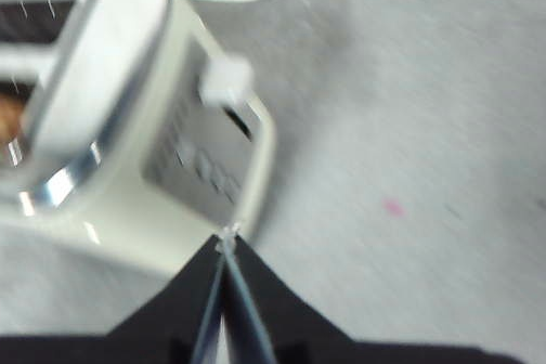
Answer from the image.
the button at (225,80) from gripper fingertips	13.7 centimetres
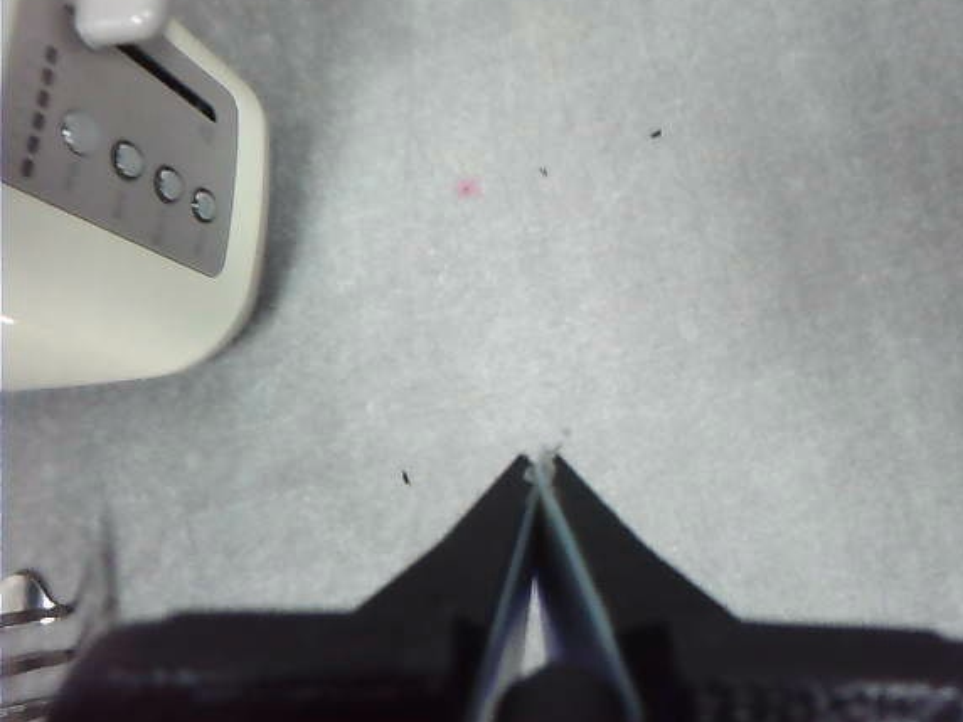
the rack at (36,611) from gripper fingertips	31.5 centimetres
